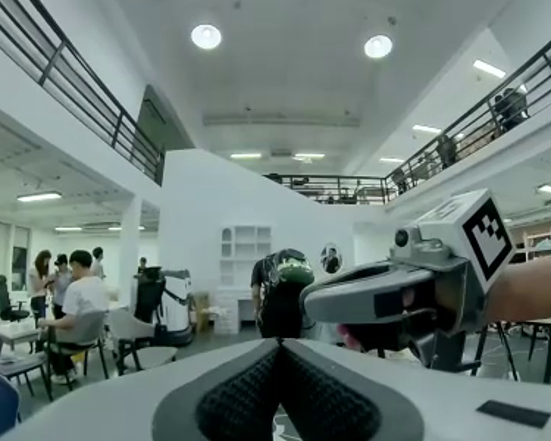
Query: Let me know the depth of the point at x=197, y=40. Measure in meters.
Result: 3.621 m
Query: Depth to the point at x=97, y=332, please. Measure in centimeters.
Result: 164.6 cm
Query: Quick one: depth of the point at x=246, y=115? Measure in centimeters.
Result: 707.7 cm
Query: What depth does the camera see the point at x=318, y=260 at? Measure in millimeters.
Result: 4669 mm
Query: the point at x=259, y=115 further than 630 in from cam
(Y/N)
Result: N
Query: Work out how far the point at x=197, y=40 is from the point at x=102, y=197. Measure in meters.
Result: 3.902 m
